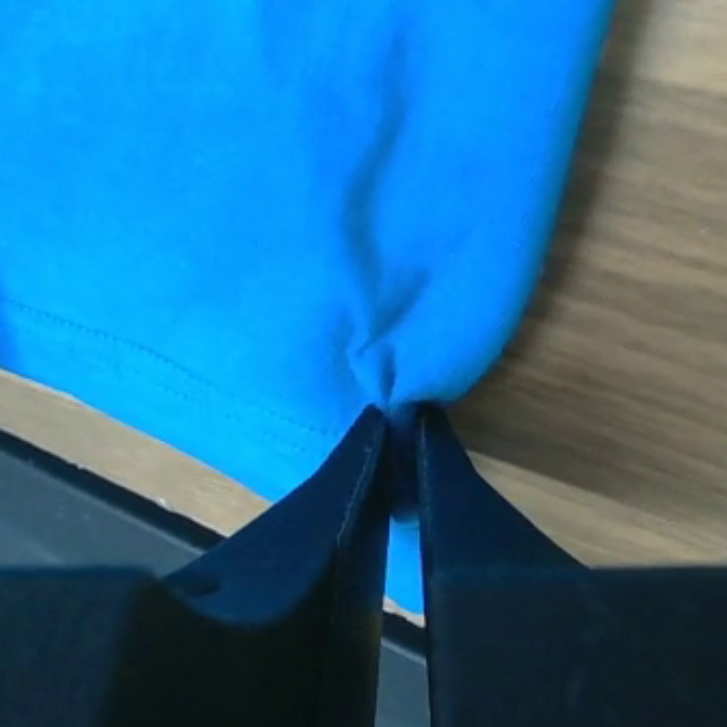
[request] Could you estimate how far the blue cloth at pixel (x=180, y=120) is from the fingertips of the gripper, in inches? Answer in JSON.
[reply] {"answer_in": 2.4}
